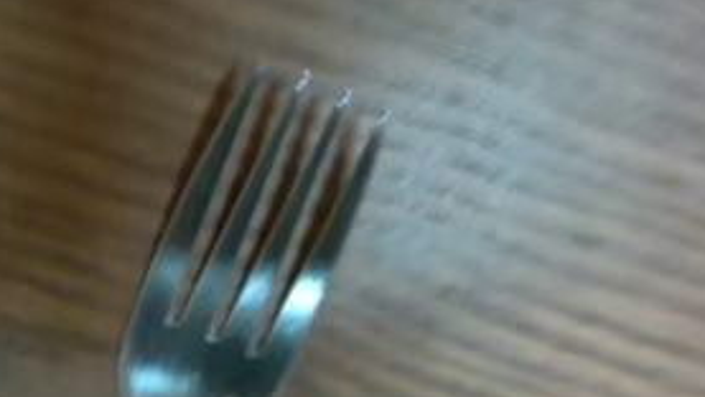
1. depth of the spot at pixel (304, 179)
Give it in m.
0.12m
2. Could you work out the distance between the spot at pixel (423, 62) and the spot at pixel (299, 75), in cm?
2cm
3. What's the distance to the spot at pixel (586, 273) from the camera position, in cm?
13cm
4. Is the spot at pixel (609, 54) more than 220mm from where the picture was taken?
No
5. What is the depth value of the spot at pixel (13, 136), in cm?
11cm
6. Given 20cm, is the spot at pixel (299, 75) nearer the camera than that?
Yes
